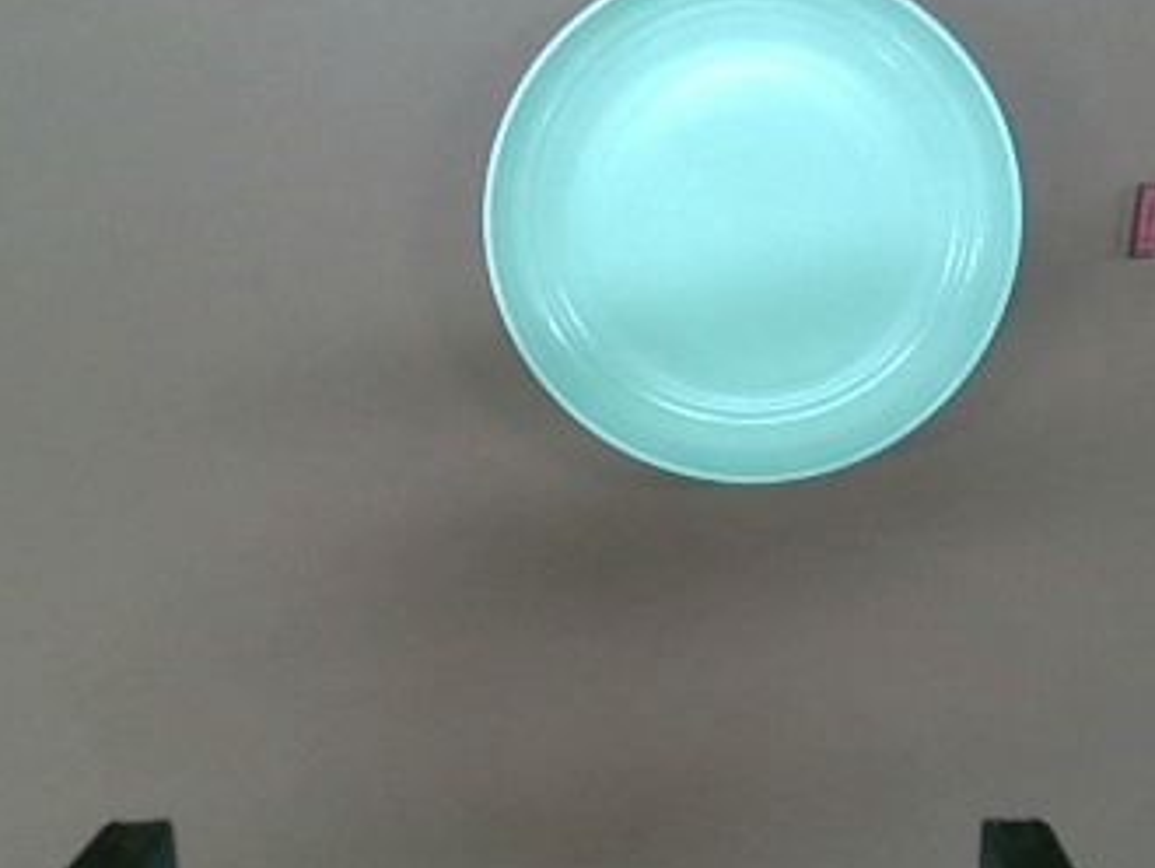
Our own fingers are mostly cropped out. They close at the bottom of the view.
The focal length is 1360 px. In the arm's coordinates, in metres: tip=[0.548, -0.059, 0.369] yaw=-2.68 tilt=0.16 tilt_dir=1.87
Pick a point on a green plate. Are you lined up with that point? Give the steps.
Green plate: pixel (750, 218)
Spot straight below the gripper: (666, 265)
Offset right in the picture ≈ 0.032 m
Offset up in the picture ≈ 0.018 m
Picture right, in the arm's axes = (cos(yaw), sin(yaw)) = (cos(-2.68), sin(-2.68)) = (-0.895, -0.445)
Picture up, in the arm's axes = (-sin(yaw), cos(yaw)) = (0.445, -0.895)
Move = offset right × picture right + offset up × picture up = 0.032 × (-0.895, -0.445) + 0.018 × (0.445, -0.895) = (-0.021, -0.030) m
Goal = tip + move = (0.548, -0.059) + (-0.021, -0.030) = (0.527, -0.089) m
Length of the move = √((-0.021)² + (-0.030)²) = 0.037 m
Lined up (within 0.02 m)? 0.037 ≥ 0.02, so no
